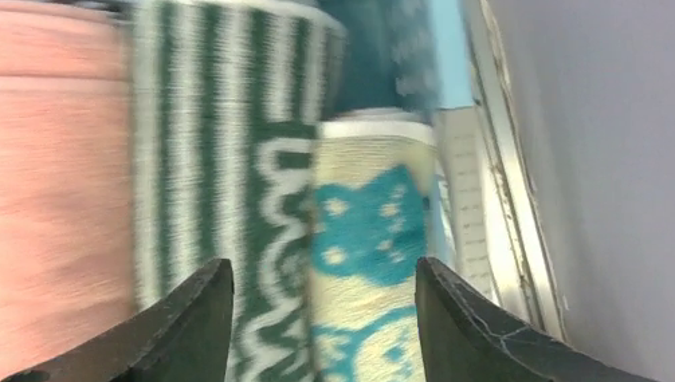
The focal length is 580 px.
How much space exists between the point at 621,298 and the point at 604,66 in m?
0.106

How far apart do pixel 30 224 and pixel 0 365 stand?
0.050 meters

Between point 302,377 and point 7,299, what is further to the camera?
point 302,377

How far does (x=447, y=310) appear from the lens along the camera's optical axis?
0.342 ft

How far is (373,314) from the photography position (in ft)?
0.716

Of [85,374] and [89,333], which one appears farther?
[89,333]

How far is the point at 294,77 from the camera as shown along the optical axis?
20.3 centimetres

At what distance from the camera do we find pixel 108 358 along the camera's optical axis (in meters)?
0.083

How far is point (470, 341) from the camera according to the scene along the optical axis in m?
0.089

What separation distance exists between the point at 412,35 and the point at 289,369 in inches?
5.33

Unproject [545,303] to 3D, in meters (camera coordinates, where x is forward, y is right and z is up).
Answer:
(0.298, 0.107, -0.058)

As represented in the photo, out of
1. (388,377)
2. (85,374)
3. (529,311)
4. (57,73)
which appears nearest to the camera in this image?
(85,374)

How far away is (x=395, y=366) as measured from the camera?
221 mm

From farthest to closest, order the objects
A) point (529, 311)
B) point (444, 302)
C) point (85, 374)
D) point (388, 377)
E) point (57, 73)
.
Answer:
point (529, 311) → point (388, 377) → point (57, 73) → point (444, 302) → point (85, 374)

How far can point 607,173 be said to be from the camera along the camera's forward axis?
236 millimetres

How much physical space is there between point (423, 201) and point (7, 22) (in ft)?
0.514

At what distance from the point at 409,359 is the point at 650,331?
0.344 ft

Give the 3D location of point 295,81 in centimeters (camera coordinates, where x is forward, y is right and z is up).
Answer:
(20.4, -1.5, 3.8)

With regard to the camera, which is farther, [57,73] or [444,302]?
[57,73]

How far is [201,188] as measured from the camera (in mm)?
202

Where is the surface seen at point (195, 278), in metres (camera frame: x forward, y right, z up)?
(0.126, -0.031, -0.019)

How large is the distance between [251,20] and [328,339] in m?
0.120

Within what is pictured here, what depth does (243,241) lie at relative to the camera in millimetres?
207
